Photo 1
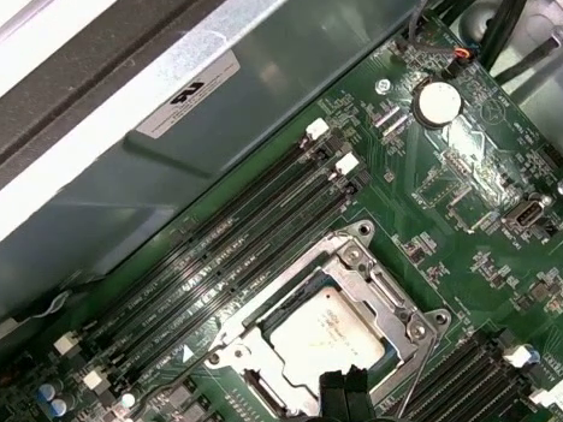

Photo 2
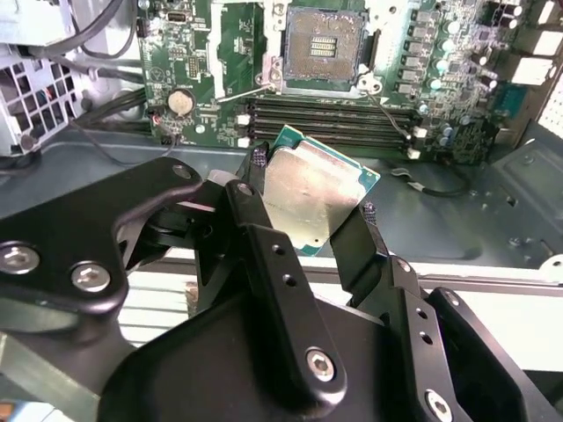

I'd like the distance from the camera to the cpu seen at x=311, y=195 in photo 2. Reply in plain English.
About 154 mm from the camera.
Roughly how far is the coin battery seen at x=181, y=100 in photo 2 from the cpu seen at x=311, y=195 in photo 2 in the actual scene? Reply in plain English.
About 184 mm, straight-line.
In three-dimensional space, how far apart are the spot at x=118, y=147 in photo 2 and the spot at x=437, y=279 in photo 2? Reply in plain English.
Roughly 274 mm.
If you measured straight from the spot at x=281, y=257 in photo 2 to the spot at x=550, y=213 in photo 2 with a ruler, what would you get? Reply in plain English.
About 207 mm.
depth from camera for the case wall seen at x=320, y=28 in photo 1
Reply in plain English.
It's about 149 mm away.
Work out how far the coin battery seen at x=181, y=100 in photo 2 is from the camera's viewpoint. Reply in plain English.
The camera is 287 mm from the coin battery seen at x=181, y=100 in photo 2.
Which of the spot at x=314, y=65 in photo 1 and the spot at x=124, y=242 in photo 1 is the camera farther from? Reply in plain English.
That's the spot at x=124, y=242 in photo 1.
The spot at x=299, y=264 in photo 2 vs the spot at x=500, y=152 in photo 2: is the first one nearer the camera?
Yep
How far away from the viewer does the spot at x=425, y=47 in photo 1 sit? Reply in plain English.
The depth is 212 mm.
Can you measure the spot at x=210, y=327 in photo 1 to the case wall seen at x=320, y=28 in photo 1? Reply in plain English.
About 147 mm.
